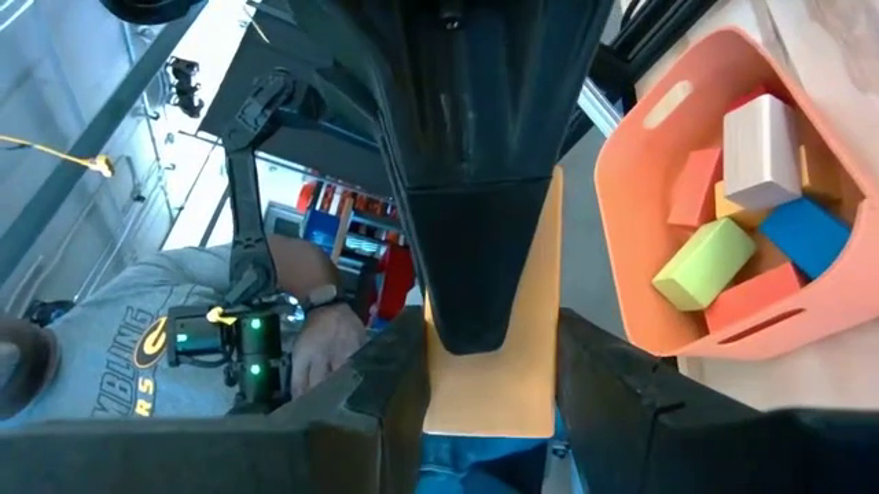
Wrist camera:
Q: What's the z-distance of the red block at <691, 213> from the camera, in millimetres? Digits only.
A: 333
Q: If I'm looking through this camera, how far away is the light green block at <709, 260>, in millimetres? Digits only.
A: 292
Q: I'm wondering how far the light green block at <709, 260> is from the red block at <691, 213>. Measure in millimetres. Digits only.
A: 55
